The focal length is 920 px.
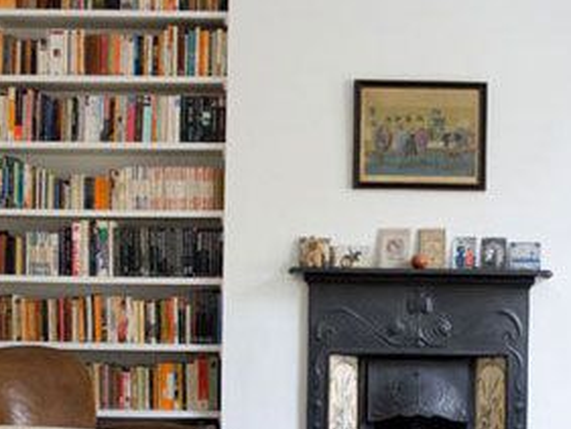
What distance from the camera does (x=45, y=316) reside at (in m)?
4.52

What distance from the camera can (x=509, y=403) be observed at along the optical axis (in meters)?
4.07

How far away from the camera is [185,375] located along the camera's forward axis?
445cm

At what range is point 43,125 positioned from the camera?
462cm

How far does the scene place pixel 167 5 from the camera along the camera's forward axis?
179 inches

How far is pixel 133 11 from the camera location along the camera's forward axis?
4.54 meters

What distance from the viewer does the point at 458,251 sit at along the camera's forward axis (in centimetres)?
416

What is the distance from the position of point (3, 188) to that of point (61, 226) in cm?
34

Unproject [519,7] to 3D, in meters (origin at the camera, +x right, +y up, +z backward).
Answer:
(1.09, 0.97, -4.21)

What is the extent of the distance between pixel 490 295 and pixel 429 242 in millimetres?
371

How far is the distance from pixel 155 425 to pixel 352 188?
54.2 inches

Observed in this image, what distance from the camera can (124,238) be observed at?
4.50 m

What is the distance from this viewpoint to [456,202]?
4.20 meters

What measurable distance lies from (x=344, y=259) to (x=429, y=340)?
540 mm

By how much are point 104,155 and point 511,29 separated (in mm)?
2092

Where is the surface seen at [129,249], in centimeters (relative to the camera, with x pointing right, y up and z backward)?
(-73, -17, -449)

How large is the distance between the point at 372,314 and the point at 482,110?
1064 millimetres

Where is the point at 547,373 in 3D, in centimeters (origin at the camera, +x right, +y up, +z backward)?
(121, -74, -410)
